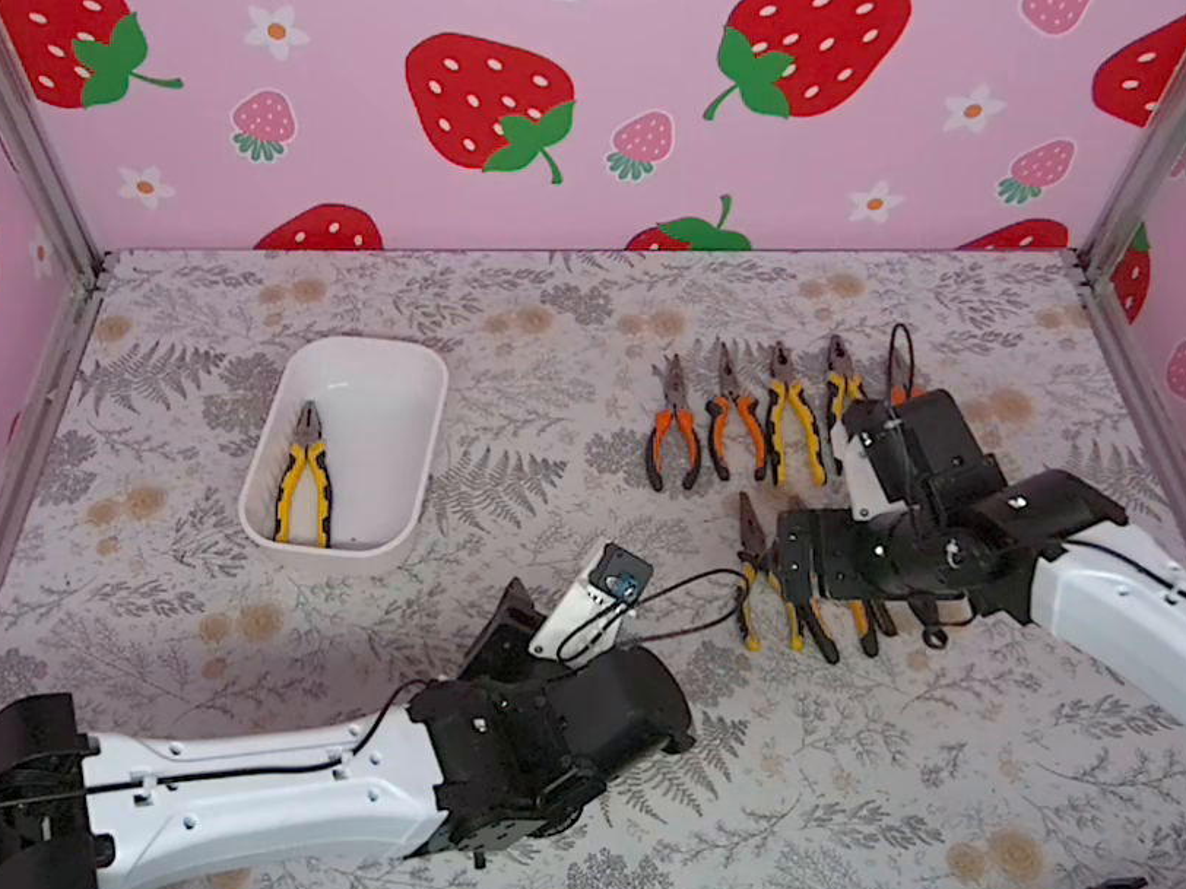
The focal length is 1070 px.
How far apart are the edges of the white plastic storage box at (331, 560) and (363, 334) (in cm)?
22.5
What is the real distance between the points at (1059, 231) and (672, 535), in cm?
62.5
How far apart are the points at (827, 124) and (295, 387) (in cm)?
61.9
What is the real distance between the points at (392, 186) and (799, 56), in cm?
45.9
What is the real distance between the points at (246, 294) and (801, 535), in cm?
70.2
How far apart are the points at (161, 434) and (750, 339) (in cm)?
62.4
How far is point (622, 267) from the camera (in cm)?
123.3
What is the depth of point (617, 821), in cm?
84.2
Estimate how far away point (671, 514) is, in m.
1.01
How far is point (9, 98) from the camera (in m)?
1.06
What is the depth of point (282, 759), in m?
0.51
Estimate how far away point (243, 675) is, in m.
0.92
